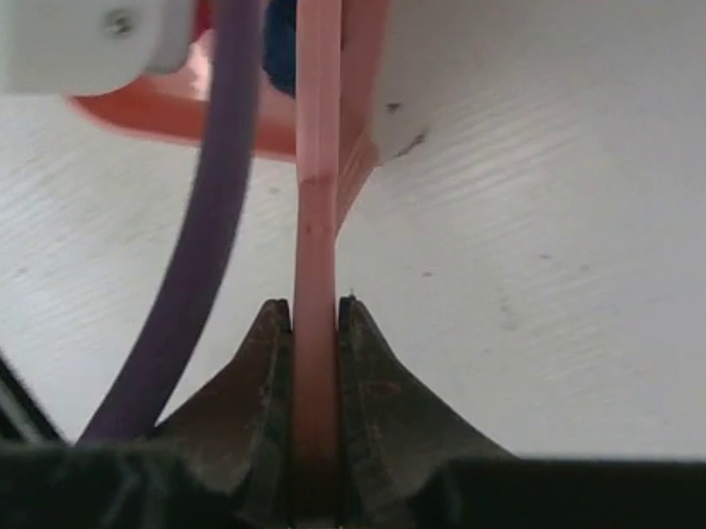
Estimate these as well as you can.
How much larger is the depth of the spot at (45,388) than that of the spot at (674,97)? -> 10.1 centimeters.
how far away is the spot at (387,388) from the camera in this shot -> 9.7 centimeters.
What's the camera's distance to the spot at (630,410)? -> 32.5 centimeters.
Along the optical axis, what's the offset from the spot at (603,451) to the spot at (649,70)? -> -7.5 centimeters.
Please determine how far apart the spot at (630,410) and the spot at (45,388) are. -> 27.8 centimeters.
